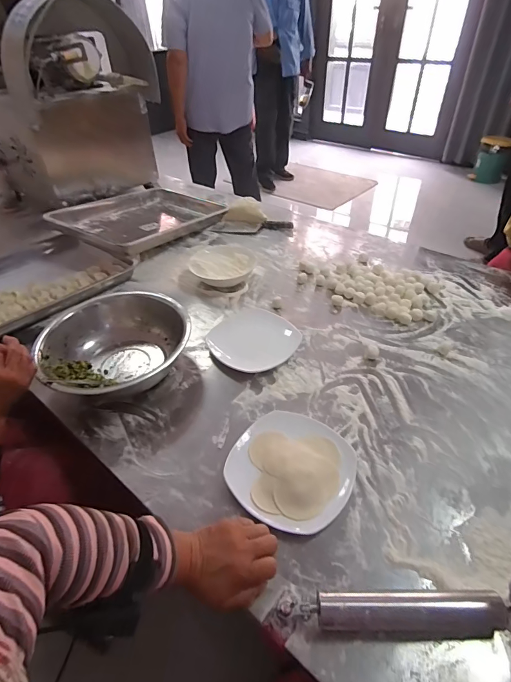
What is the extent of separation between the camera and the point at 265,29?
1830 mm

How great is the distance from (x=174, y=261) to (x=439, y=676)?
3.203 ft

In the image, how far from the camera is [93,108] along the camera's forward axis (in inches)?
44.59

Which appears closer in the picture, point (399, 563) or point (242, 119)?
point (399, 563)

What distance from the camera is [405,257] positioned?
106.6cm

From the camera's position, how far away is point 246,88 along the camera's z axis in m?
1.890

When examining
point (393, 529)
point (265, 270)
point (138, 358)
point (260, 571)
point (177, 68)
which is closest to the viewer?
point (260, 571)

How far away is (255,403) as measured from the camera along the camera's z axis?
671mm

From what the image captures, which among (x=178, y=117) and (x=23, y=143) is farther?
(x=178, y=117)

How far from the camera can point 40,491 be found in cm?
64.9

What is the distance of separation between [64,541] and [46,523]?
2.1cm

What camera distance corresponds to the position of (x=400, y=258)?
3.508 ft

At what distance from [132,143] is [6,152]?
405 millimetres

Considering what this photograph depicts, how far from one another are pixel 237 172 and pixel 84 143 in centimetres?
115.5

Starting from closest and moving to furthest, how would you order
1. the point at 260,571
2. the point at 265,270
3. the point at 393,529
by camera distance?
the point at 260,571 < the point at 393,529 < the point at 265,270

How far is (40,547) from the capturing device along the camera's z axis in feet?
0.954

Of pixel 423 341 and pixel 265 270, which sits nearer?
pixel 423 341

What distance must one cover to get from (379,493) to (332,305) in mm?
454

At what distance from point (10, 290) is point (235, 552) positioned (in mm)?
857

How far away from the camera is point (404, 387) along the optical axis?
2.273ft

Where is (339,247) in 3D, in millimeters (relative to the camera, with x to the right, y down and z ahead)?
(247, -276, 1100)

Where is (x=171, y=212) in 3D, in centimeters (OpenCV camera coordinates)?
(-30.4, -46.5, 134.3)

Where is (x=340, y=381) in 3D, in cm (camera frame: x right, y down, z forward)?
(16.1, 7.7, 70.8)
